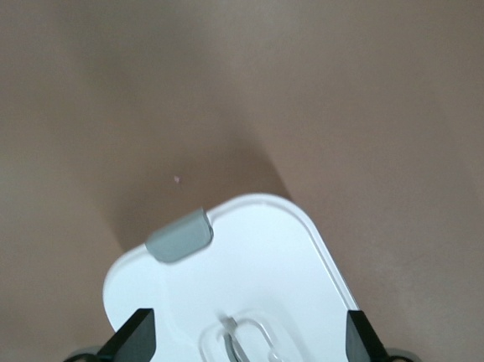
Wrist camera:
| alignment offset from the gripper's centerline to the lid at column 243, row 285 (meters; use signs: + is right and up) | -0.017, -0.029 |
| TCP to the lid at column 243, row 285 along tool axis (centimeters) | 15.0 |
